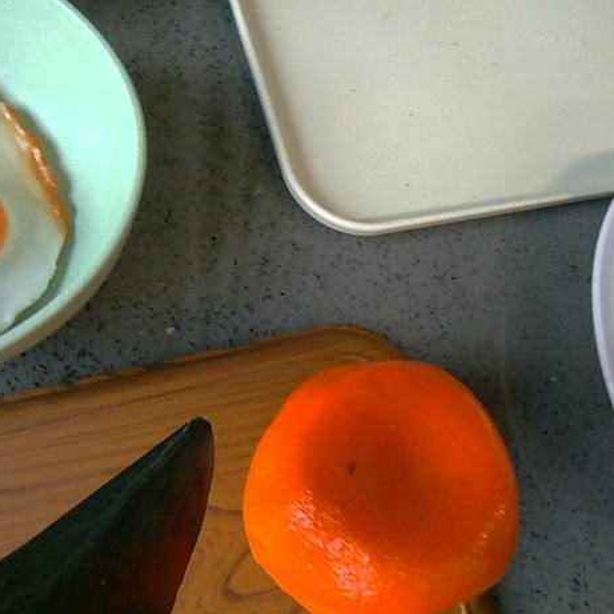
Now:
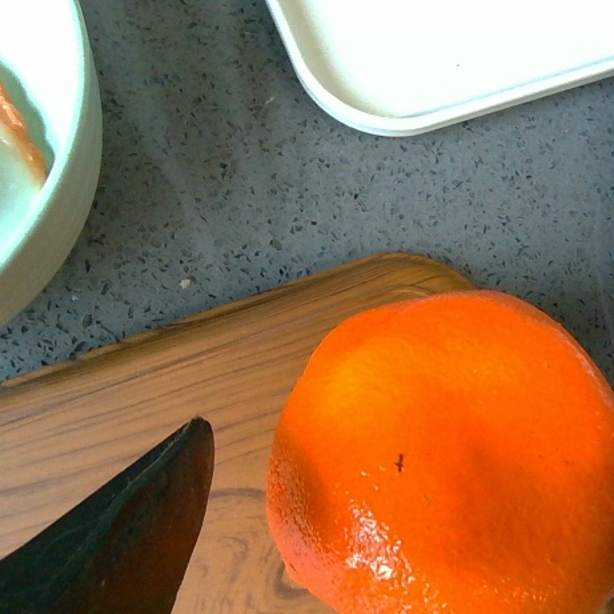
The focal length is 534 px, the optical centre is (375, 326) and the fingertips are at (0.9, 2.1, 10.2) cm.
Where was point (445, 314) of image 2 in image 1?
[391, 374]
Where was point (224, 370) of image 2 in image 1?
[200, 406]
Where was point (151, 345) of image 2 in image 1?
[140, 379]
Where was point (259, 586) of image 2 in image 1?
[209, 589]
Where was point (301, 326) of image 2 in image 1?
[268, 376]
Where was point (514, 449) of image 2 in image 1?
[430, 470]
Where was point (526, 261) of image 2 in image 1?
[446, 344]
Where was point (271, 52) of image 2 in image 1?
[262, 153]
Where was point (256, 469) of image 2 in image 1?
[218, 490]
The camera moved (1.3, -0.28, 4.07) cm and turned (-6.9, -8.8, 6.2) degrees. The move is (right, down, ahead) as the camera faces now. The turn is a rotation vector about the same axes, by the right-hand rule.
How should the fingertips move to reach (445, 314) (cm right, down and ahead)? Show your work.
Match in image 1: (391, 374)
Lens distortion: small
Corrected for the turn = (391, 374) rotated by (6.9, 8.8, -6.2) degrees = (476, 303)
Shift in x = 476 - 445 = 31 px
Pixels from centre = 476 - 375 = 101 px
Depth = (focal length * move right - pixels from centre * move ahead) / shift = (534 * 1.3 - 101 * 4.07) / 31 = (694.2 - 411.07) / 31 = 283.13 / 31 = 9.1 cm
Right of the camera = (x - centre x) * depth / focal length = (445 - 375) * 9.1 / 534 = 1.2 cm
Down from the camera = (y - centre y) * depth / focal length = (314 - 326) * 9.1 / 534 = -0.2 cm
Offset = (right, down, depth) - fingertips = (1.2, -0.2, 9.1) - (0.9, 2.1, 10.2) = (0.3, -2.3, -1.1) cm
Between the fingers? no
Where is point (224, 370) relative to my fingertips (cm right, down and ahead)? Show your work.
Match in image 1: (200, 406)
Lens distortion: small
Corrected for the turn = (200, 406) rotated by (6.9, 8.8, -6.2) degrees = (294, 353)
Shift in x = 294 - 224 = 70 px
Pixels from centre = 294 - 375 = -81 px
Depth = (focal length * move right - pixels from centre * move ahead) / shift = (534 * 1.3 - (-81) * 4.07) / 70 = (694.2 - (-329.67)) / 70 = 1023.87 / 70 = 14.6 cm
Right of the camera = (x - centre x) * depth / focal length = (224 - 375) * 14.6 / 534 = -4.1 cm
Down from the camera = (y - centre y) * depth / focal length = (370 - 326) * 14.6 / 534 = 1.2 cm
Offset = (right, down, depth) - fingertips = (-4.1, 1.2, 14.6) - (0.9, 2.1, 10.2) = (-5.0, -0.9, 4.4) cm
Between the fingers? no
